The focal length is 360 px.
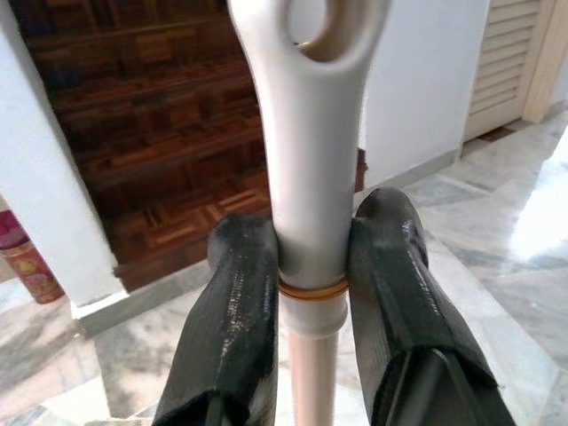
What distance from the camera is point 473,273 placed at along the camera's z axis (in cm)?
109.3

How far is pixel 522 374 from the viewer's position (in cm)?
83.6

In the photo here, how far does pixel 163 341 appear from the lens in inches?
39.46

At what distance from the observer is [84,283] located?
38.13 inches

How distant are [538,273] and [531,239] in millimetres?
172

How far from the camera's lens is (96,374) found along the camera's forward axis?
0.936 metres

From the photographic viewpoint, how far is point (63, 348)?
101.7cm

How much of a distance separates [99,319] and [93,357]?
100 mm

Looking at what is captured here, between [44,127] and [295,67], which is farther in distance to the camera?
[44,127]

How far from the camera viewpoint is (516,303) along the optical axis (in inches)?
38.94

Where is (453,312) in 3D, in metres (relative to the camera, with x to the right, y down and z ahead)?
(0.034, 0.021, 0.075)

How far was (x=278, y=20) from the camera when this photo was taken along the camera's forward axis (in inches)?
2.73

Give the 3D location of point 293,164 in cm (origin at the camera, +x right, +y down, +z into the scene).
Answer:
(0.1, -1.0, 7.7)

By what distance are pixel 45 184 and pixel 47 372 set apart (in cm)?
51.3

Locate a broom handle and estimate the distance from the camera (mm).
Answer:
[307,177], 78 mm

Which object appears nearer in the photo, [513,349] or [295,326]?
[295,326]

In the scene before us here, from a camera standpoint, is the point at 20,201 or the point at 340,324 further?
the point at 20,201

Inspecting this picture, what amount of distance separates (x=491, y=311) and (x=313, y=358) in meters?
1.033
